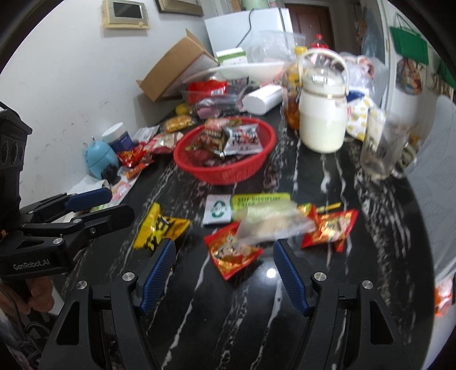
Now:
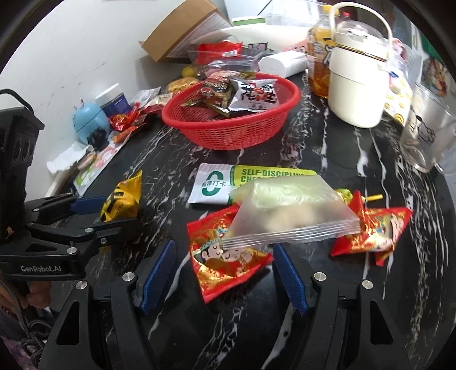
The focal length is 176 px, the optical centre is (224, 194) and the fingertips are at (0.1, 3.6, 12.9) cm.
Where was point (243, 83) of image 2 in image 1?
[233, 132]
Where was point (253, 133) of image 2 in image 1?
[243, 170]
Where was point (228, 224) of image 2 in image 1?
[234, 234]
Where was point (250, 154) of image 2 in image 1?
[242, 185]
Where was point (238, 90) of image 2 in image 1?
[229, 137]
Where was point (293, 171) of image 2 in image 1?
[272, 195]
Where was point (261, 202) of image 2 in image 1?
[252, 219]
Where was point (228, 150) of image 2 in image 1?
[226, 183]
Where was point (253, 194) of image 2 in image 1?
[247, 215]
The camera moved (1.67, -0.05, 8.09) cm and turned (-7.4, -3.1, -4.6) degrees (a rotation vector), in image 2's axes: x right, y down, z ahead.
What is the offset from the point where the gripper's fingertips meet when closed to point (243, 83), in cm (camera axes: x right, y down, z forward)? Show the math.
Same point in image 1: (233, 132)
Lens distortion: too large to triangulate
Depth: about 19.1 cm
Right of the camera: about 2.4 cm
Down from the camera: about -14.1 cm
From the fingertips = (right, down, depth) - fingertips = (2.4, -14.1, 19.1) - (0.1, 3.6, 12.9) = (2.3, -17.7, 6.2) cm
Would closing now pinch that exact spot? no
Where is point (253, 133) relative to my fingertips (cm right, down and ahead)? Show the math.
Same point in image 1: (243, 170)
Lens distortion: too large to triangulate
Depth: about 17.1 cm
Right of the camera: about 3.0 cm
Down from the camera: about -6.2 cm
From the fingertips = (right, down, depth) - fingertips = (3.0, -6.2, 17.1) - (0.1, 3.6, 12.9) = (2.9, -9.8, 4.2) cm
Would closing now pinch that exact spot? no
